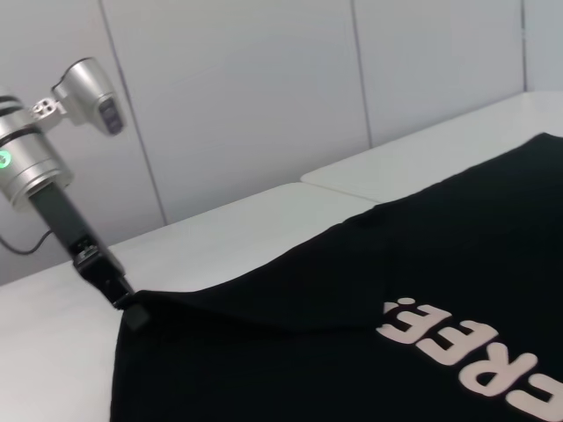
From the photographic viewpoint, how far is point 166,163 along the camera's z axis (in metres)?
0.82

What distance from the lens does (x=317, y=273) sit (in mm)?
525

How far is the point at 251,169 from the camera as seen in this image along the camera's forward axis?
888mm

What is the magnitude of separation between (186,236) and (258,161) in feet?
0.74

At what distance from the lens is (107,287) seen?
1.554ft

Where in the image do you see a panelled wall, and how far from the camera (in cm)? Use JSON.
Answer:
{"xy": [265, 98], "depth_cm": 86.8}

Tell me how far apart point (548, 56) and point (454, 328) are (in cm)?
84.7

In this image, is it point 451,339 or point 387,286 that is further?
point 387,286

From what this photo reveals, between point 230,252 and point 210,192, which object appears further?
point 210,192

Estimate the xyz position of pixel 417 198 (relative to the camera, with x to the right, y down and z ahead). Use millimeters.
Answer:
(165, -18, 676)

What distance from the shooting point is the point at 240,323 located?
0.47m

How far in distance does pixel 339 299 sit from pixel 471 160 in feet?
1.35

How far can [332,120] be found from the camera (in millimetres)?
934

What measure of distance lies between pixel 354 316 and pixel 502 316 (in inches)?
4.46

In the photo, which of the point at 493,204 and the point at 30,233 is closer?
the point at 493,204

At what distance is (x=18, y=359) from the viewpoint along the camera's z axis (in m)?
0.50

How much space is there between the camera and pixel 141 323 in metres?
0.47

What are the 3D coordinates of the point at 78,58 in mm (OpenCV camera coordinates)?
(-286, -212, 740)
